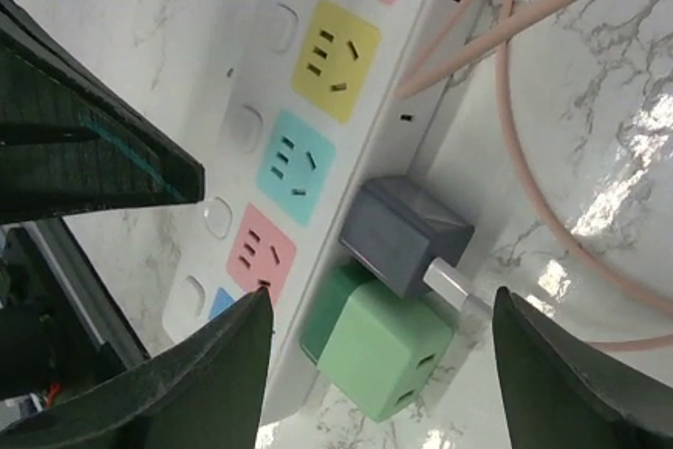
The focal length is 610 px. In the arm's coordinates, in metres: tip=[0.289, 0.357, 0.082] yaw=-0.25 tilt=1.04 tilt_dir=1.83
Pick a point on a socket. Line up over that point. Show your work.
Socket: at (341, 42)
Where the gripper would land: (514, 281)
Gap right in the image ≈ -0.048 m
Gap up in the image ≈ 0.082 m
Image right, in the arm's axes = (cos(yaw), sin(yaw)) = (cos(-0.25), sin(-0.25)) = (0.969, -0.247)
Image up, in the arm's axes = (-sin(yaw), cos(yaw)) = (0.247, 0.969)
Move = gap right × image right + gap up × image up = -0.048 × (0.969, -0.247) + 0.082 × (0.247, 0.969) = (-0.026, 0.091) m
New position = tip + move = (0.289, 0.357) + (-0.026, 0.091) = (0.263, 0.448) m
Distance to move = √((-0.026)² + 0.091²) = 0.095 m
Lined up to begin with (within 0.02 m)? 0.095 ≥ 0.02, so no
